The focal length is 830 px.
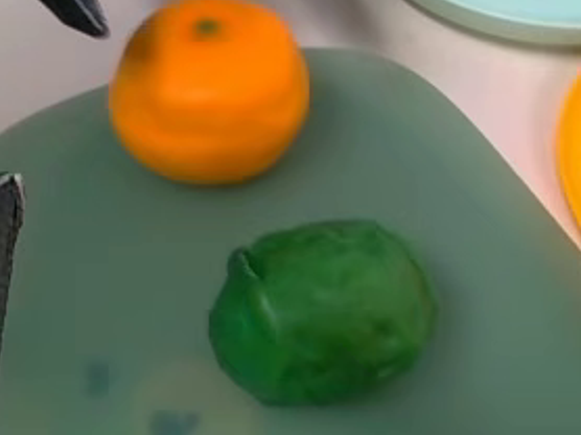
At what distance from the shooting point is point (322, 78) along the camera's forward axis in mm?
352

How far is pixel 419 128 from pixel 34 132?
154mm

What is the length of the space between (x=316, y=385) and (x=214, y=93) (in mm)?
100

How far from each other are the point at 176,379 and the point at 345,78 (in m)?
0.155

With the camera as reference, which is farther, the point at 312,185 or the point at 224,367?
the point at 312,185

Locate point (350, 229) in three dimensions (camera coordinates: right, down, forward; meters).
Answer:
(0.017, 0.003, 0.241)

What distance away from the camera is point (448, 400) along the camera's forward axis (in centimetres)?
26.2

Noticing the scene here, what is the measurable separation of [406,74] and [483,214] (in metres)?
0.081

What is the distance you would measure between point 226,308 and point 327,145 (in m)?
0.112

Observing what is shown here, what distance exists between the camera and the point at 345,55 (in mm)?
364

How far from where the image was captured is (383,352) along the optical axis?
0.772 ft

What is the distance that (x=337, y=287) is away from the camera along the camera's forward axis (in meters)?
0.228

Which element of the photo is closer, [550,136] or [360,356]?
[360,356]

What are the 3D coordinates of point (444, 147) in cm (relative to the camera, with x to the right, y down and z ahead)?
(6.0, -2.8, 33.0)

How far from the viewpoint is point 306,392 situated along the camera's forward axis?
0.237 metres

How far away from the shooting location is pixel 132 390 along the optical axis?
0.259 m

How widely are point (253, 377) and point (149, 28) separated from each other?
0.421ft

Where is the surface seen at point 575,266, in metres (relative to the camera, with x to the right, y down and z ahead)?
(0.099, 0.016, 0.296)

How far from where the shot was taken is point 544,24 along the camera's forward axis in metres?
0.363

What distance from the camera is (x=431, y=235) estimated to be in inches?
11.88

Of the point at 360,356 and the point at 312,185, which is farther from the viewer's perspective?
the point at 312,185
